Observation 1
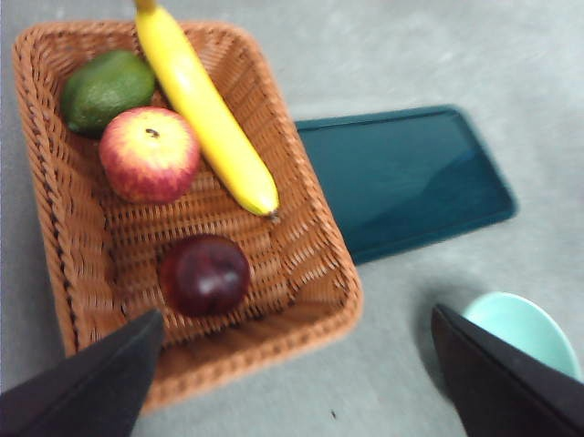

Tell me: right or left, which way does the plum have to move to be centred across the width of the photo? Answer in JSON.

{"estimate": "right"}

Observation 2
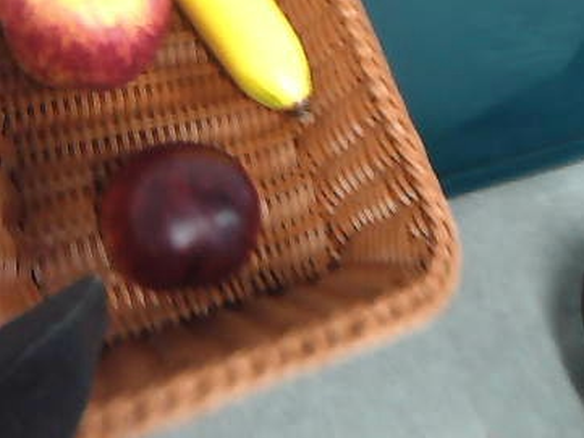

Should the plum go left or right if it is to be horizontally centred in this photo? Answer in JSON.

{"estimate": "right"}

